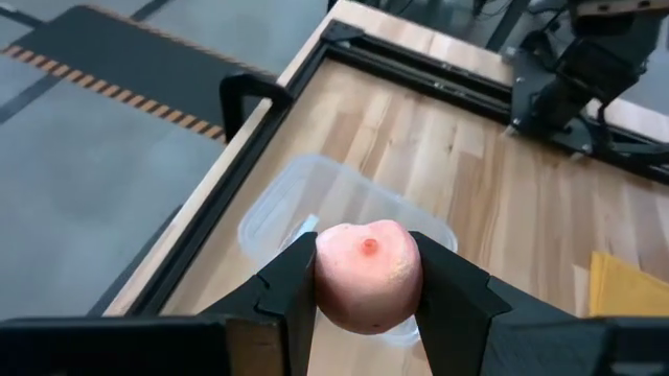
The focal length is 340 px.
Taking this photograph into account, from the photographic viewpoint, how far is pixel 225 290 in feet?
1.09

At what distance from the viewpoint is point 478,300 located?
0.210 ft

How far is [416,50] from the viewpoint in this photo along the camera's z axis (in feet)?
1.86

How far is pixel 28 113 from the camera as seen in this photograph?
1.43 meters

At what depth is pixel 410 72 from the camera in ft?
1.77

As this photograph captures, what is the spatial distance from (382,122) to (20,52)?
2.00 m

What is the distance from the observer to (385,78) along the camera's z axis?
0.54 metres

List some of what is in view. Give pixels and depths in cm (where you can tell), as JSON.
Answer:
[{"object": "pink toy fruit", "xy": [368, 274], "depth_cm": 8.5}, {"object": "clear tub", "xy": [313, 204]}]

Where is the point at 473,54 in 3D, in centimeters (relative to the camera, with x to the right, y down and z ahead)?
(24.9, -24.8, 61.4)

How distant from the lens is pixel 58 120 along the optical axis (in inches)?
56.29

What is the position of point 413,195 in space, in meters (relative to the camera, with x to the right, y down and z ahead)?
(0.097, 0.006, 0.428)

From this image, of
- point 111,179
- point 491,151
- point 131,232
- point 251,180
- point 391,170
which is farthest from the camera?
point 111,179

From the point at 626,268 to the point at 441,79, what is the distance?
0.36 meters

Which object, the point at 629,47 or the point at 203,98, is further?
the point at 203,98

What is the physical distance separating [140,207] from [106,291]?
32.2 centimetres

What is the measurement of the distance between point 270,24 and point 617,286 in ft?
6.97

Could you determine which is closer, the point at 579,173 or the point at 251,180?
the point at 251,180

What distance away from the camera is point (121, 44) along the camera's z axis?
1.73m
